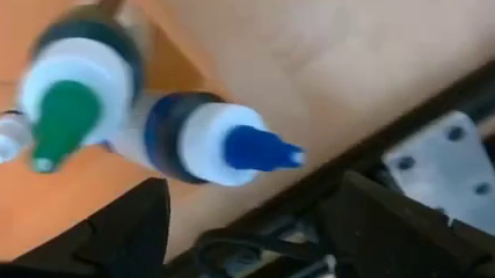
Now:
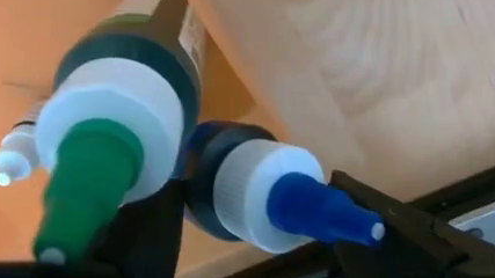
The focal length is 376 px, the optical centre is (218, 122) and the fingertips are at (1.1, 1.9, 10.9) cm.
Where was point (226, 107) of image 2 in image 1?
[181, 82]
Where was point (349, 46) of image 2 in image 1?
[278, 12]
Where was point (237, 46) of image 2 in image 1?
[179, 24]
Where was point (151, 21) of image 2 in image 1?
[98, 8]
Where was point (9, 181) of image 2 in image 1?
[1, 160]
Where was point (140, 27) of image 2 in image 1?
[90, 13]
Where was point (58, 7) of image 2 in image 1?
[21, 9]
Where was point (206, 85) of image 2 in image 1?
[157, 63]
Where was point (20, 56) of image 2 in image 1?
out of view
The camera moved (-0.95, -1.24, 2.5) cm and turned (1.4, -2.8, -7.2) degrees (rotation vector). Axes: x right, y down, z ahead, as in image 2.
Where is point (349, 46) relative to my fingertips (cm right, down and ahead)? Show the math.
Same point in image 1: (278, 12)
Lens distortion: small
Corrected for the turn = (278, 12) rotated by (-1.4, 2.8, 7.2) degrees = (309, 30)
Shift in x = 309 - 349 = -40 px
Pixels from centre = 309 - 218 = 91 px
Depth = (focal length * move right - pixels from centre * move ahead) / shift = (376 * (-0.95) - 91 * 2.5) / (-40) = (-357.2 - 227.5) / (-40) = -584.7 / (-40) = 14.6 cm
Right of the camera = (x - centre x) * depth / focal length = (349 - 218) * 14.6 / 376 = 5.1 cm
Down from the camera = (y - centre y) * depth / focal length = (46 - 122) * 14.6 / 376 = -3.0 cm
From the fingertips = (right, down, depth) - fingertips = (5.1, -3.0, 14.6) - (1.1, 1.9, 10.9) = (4.0, -4.9, 3.7) cm
If I closed now, would that point be between the fingertips? no
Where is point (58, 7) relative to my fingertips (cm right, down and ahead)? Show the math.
Same point in image 1: (21, 9)
Lens distortion: small
Corrected for the turn = (21, 9) rotated by (-1.4, 2.8, 7.2) degrees = (60, 0)
Shift in y = 0 - 7 = -7 px, too small to triangulate
Depth by eye ≈ 14.8 cm
Right of the camera = (x - centre x) * depth / focal length = (58 - 218) * 14.8 / 376 = -6.3 cm
Down from the camera = (y - centre y) * depth / focal length = (7 - 122) * 14.8 / 376 = -4.5 cm
From the fingertips = (right, down, depth) - fingertips = (-6.3, -4.5, 14.8) - (1.1, 1.9, 10.9) = (-7.4, -6.4, 3.9) cm
If I closed now, would that point be between the fingertips? no
